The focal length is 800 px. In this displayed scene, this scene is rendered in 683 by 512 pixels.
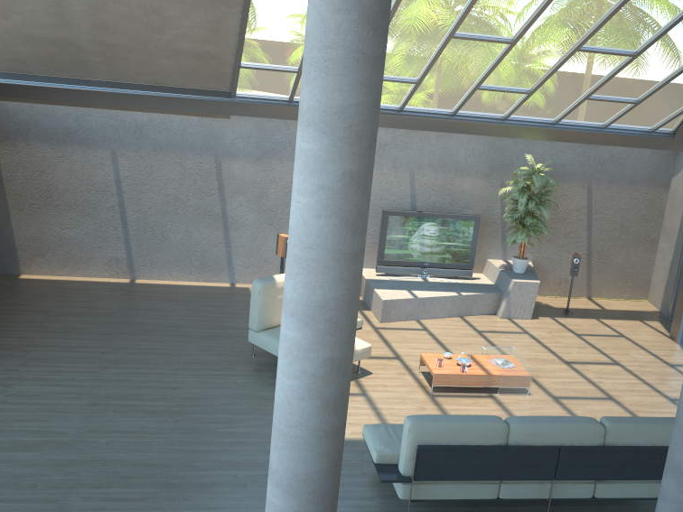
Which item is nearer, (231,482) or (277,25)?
(231,482)

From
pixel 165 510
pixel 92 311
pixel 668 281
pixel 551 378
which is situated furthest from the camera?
pixel 668 281

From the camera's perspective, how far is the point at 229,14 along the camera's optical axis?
340 inches

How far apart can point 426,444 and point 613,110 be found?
645 cm

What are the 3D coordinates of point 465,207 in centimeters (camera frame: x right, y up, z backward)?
(200, 79, -1287)

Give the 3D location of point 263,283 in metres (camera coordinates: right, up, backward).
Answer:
(-0.92, -0.32, -9.47)

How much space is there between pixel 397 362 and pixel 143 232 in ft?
14.9

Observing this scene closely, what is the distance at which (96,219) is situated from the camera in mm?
11964

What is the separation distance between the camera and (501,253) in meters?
13.2

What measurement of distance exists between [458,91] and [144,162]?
473cm

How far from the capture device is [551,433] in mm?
6764

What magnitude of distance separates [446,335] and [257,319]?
303 cm

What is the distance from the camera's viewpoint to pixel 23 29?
8996 millimetres

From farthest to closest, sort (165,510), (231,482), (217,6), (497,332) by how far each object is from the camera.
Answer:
1. (497,332)
2. (217,6)
3. (231,482)
4. (165,510)

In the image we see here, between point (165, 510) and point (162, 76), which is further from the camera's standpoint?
point (162, 76)

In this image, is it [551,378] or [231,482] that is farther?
[551,378]

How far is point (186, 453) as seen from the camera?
751 cm

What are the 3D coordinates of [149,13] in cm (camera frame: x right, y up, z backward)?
(-208, 263, -864)

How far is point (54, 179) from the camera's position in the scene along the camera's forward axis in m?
11.7

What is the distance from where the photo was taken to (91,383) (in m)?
8.74

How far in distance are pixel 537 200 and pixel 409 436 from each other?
21.6ft

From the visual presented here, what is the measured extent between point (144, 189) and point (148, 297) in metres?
1.65

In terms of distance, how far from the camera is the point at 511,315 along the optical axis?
12218 millimetres
